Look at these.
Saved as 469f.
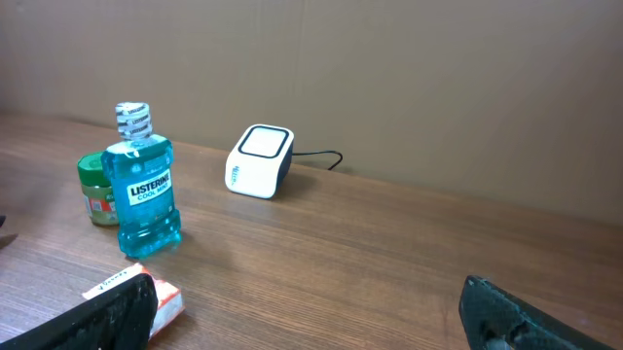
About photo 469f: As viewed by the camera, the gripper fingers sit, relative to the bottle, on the right.
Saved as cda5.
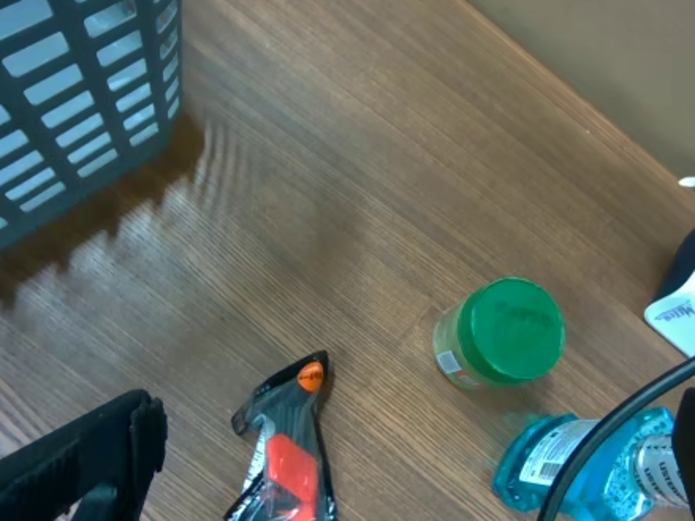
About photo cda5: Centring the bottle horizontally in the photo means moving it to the left.
